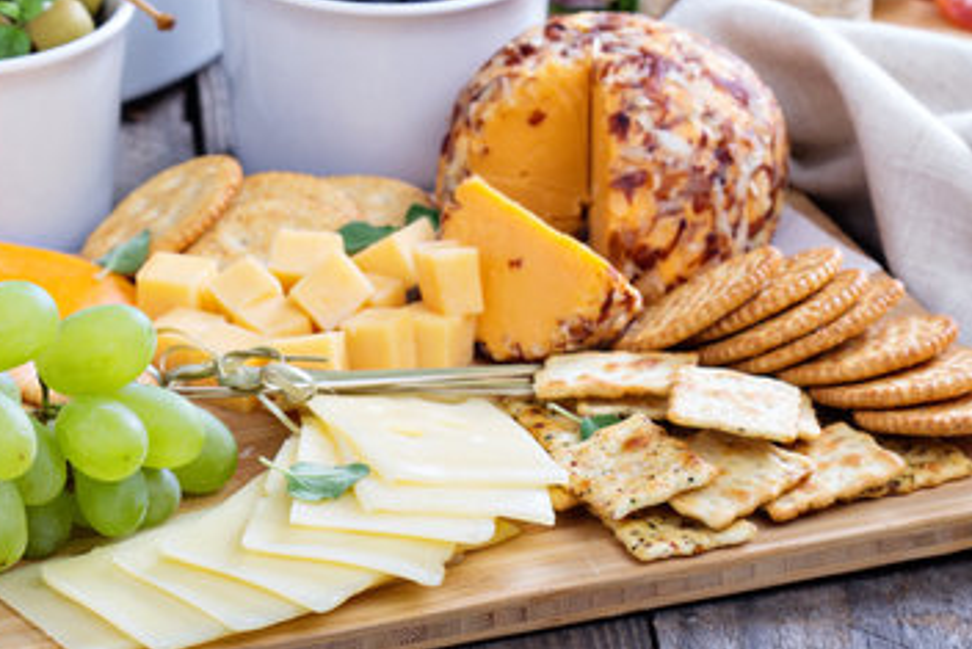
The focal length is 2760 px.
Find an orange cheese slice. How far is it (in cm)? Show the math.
Pixel: (537, 280)
Opposite edges: (457, 202), (603, 343)
Size in pixels = √((603 - 457)² + (343 - 202)²) = 203 px
Actual size ≈ 5.6 cm
Depth = focal length · actual size / size in pixels = 2760 · 5.6 / 203 = 76.1 cm
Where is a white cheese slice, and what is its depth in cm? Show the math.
Pixel: (440, 440)
Opposite edges: (310, 407), (567, 476)
Size in pixels = √((567 - 310)² + (476 - 407)²) = 266 px
Actual size ≈ 6.8 cm
Depth = focal length · actual size / size in pixels = 2760 · 6.8 / 266 = 70.6 cm
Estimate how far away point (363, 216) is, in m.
0.84
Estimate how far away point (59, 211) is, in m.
0.84
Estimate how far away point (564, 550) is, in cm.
70.2
